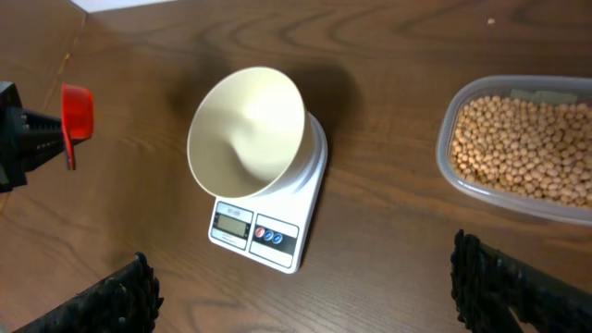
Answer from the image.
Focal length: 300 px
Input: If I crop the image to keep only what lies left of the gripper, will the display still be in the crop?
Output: yes
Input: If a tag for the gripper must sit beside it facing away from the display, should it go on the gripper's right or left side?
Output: right
